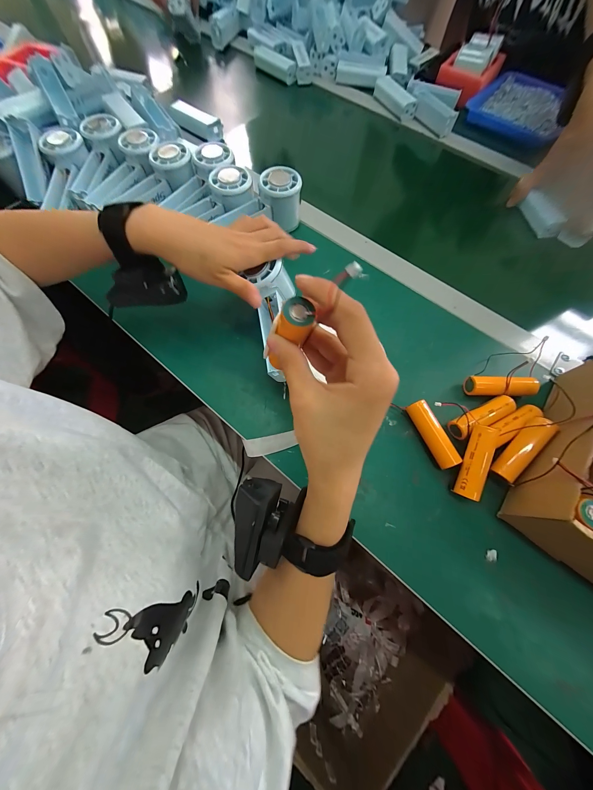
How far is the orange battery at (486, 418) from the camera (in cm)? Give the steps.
Opposite edges: (450, 434), (514, 400)
True span: about 7.8 cm
Span in the image = sqrt((514 - 450)^2 + (434 - 400)^2) = 72 px
Focal length: about 250 px
Distance = focal length * true span / span in the image = 250 * 7.8 / 72 = 27.1 cm
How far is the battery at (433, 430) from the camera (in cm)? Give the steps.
Opposite edges: (413, 402), (453, 467)
True span: about 8.0 cm
Span in the image = sqrt((453 - 413)^2 + (467 - 402)^2) = 76 px
Distance = focal length * true span / span in the image = 250 * 8.0 / 76 = 26.3 cm
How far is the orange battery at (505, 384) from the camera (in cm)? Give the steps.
Opposite edges: (462, 385), (539, 387)
True span: about 8.8 cm
Span in the image = sqrt((539 - 462)^2 + (387 - 385)^2) = 77 px
Distance = focal length * true span / span in the image = 250 * 8.8 / 77 = 28.6 cm
